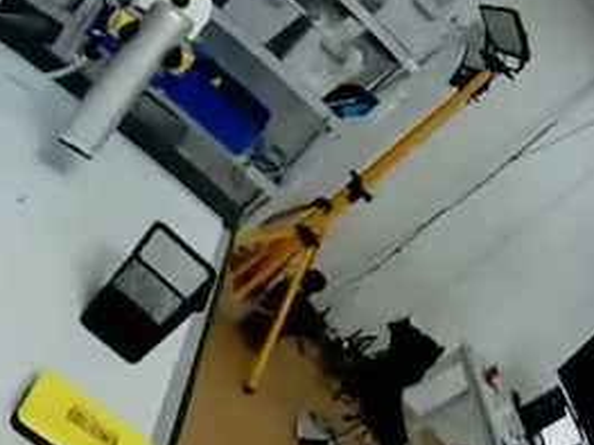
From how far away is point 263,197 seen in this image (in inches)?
94.98

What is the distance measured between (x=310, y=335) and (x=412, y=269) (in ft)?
2.427

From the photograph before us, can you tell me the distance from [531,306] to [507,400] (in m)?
1.091

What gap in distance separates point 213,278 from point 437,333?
2.838 meters

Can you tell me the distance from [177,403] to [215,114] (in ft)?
5.393

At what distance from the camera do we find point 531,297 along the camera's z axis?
291.2 centimetres

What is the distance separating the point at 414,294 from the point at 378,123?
1075 millimetres

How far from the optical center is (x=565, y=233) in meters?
2.733

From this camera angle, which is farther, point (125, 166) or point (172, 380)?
point (125, 166)

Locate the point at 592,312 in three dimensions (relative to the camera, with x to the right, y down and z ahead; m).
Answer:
(2.196, 0.487, 2.962)

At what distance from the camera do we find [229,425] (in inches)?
65.28

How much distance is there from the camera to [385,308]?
2939 millimetres

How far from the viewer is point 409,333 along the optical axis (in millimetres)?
1929

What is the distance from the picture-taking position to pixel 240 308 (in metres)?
2.288

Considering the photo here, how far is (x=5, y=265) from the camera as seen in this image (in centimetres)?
37.4

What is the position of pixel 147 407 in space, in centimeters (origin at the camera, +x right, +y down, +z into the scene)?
(-13.3, 16.7, 39.2)

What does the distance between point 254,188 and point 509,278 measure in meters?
1.714

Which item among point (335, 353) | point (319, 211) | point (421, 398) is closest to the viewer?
point (319, 211)

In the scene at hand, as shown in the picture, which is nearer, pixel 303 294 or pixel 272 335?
pixel 272 335

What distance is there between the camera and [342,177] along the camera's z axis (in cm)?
262.1

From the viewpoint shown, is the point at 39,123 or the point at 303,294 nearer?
the point at 39,123

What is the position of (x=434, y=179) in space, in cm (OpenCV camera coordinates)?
(77.7, -26.5, 261.4)

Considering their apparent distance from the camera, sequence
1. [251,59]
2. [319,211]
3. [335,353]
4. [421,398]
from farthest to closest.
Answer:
[421,398], [335,353], [251,59], [319,211]
